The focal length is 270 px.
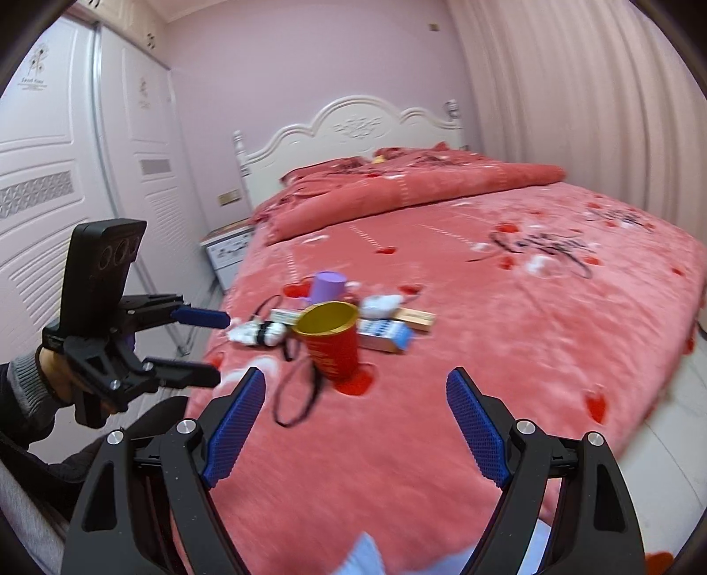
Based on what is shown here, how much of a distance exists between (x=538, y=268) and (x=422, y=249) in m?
0.278

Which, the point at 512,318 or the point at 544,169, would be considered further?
the point at 544,169

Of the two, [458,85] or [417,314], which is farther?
[458,85]

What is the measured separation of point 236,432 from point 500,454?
0.089m

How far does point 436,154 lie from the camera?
5.016 ft

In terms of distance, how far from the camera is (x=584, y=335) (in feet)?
0.908

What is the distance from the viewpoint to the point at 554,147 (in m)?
1.272

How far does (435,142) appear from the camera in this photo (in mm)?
1999

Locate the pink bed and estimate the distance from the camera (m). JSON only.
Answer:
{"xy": [486, 376], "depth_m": 0.274}

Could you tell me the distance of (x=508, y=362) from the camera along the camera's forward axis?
28.3 cm

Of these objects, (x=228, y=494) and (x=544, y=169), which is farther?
(x=544, y=169)

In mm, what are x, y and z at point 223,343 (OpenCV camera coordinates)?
(-226, 76, 439)

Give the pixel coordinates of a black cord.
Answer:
(296, 394)

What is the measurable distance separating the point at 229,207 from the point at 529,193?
2.017m

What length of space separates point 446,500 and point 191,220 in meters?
2.010

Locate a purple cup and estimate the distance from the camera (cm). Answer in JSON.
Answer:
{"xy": [327, 285], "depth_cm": 45.1}

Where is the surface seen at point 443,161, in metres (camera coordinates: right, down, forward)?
(0.550, -0.831, 1.423)

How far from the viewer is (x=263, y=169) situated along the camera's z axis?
5.989ft

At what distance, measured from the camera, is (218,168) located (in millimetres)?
1734

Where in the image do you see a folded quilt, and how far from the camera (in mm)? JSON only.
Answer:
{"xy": [398, 189], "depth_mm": 965}

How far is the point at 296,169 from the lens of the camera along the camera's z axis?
1.879 meters
